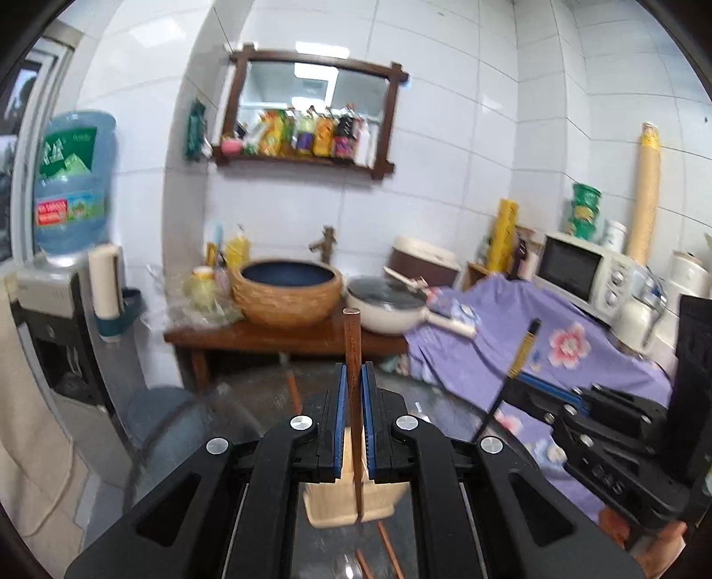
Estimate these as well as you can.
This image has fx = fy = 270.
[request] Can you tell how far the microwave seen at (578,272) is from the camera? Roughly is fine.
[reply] About 0.78 metres
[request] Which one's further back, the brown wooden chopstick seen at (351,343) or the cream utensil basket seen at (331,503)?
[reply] The cream utensil basket
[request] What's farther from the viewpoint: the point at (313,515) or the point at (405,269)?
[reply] The point at (405,269)
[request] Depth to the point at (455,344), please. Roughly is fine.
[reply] About 0.87 metres
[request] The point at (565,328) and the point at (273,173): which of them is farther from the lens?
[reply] The point at (273,173)
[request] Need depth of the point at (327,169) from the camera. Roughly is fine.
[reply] About 1.06 metres
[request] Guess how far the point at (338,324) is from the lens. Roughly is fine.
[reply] About 0.93 metres
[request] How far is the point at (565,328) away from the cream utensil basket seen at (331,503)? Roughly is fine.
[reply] About 0.91 metres
